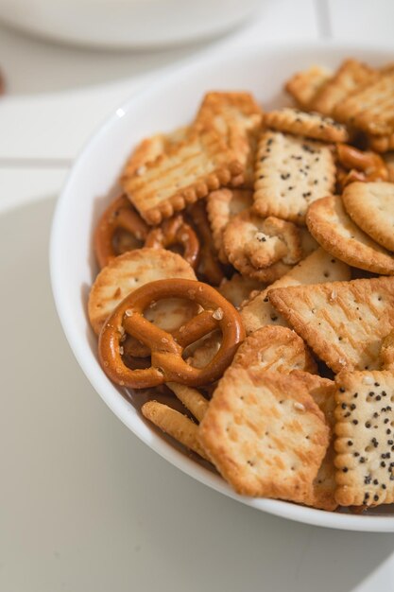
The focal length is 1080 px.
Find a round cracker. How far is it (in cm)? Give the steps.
Position in the image: (135, 278)
Edge pixels: (90, 293), (196, 278)
Apparent size = sqrt((196 - 90)**2 + (293 - 278)**2) = 107 px
True size ~ 3.7 cm
Distance = focal length * true size / apparent size = 1080 * 3.7 / 107 = 37.3 cm
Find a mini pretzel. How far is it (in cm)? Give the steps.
Position in the image: (166, 340)
Edge pixels: (98, 352), (240, 320)
Apparent size = sqrt((240 - 98)**2 + (352 - 320)**2) = 146 px
True size ~ 4.7 cm
Distance = focal length * true size / apparent size = 1080 * 4.7 / 146 = 34.8 cm
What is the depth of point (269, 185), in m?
0.389
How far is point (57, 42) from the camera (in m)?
0.520
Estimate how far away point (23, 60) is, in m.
0.519
